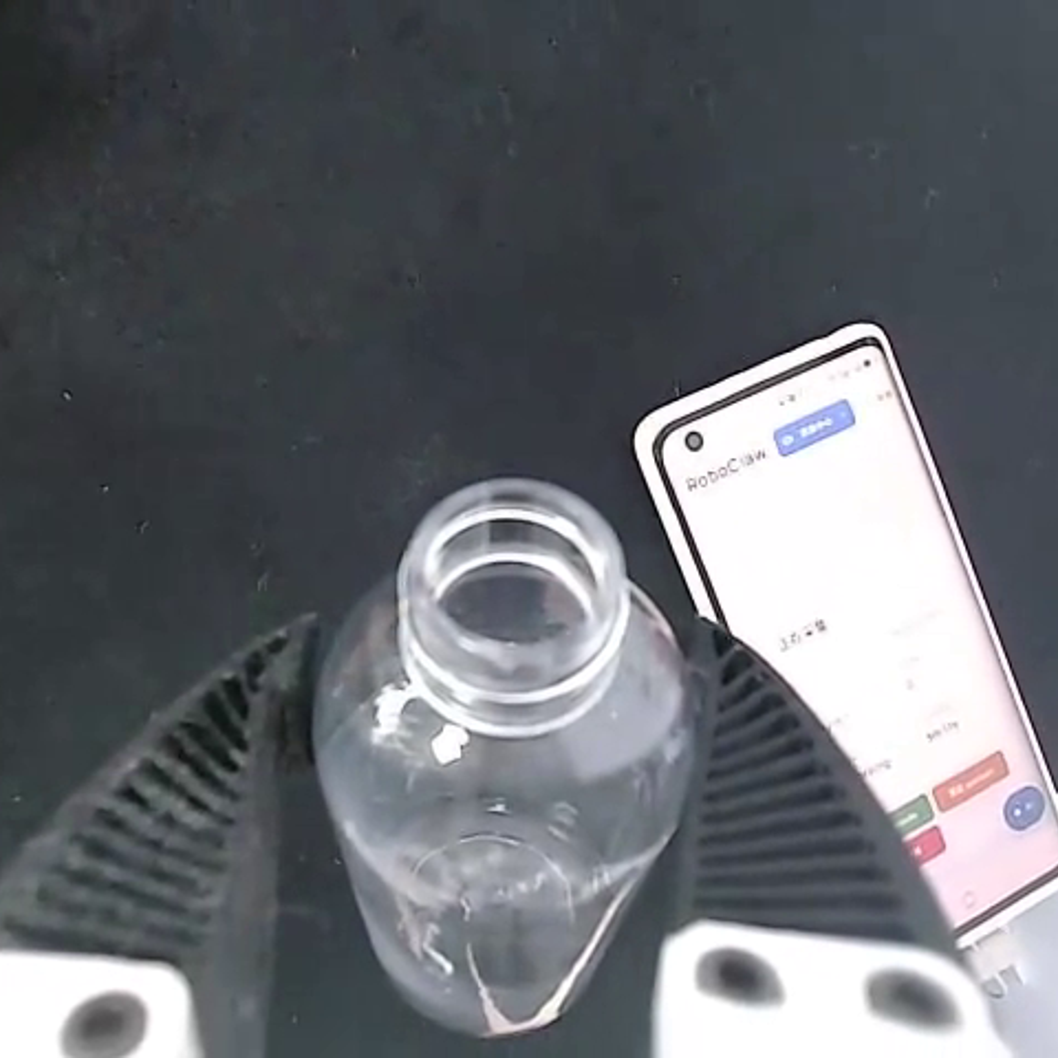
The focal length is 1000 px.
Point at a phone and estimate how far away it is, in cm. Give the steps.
Position in the image: (792, 474)
Edges: (752, 371), (971, 941)
Size in pixels = √((971 − 752)² + (941 − 371)²) = 611 px
Real size ≈ 16.0 cm
Distance from the camera = focal length × real size ÷ size in pixels = 1000 × 16.0 ÷ 611 = 26.2 cm
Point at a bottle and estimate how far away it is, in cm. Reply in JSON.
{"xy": [501, 710], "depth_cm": 10.7}
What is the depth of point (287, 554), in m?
0.23
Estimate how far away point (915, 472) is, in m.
0.26
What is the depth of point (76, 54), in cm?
22.2
